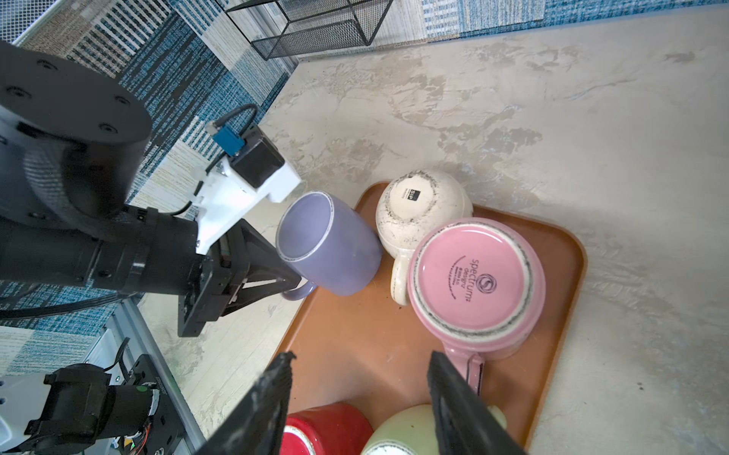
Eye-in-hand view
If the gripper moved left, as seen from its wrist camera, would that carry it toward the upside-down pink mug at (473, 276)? no
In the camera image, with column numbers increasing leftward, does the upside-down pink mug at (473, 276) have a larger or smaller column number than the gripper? smaller
